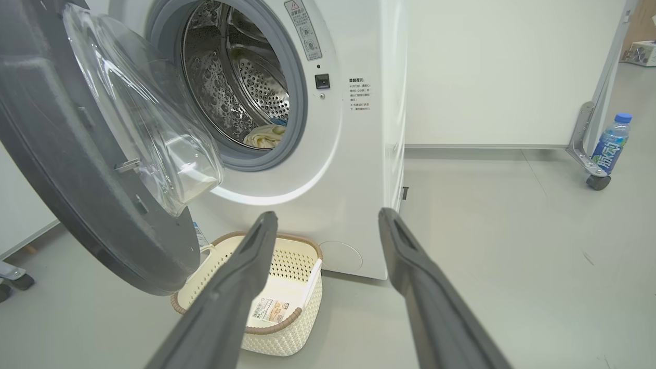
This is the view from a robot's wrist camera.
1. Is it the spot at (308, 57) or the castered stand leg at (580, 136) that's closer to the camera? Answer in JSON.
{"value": "spot at (308, 57)"}
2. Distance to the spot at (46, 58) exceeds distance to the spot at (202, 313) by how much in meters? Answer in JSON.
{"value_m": 0.101}
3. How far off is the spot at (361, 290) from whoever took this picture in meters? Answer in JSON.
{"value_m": 0.605}
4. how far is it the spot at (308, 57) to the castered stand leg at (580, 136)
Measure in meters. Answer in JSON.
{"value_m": 1.030}
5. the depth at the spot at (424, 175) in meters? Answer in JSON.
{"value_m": 0.985}
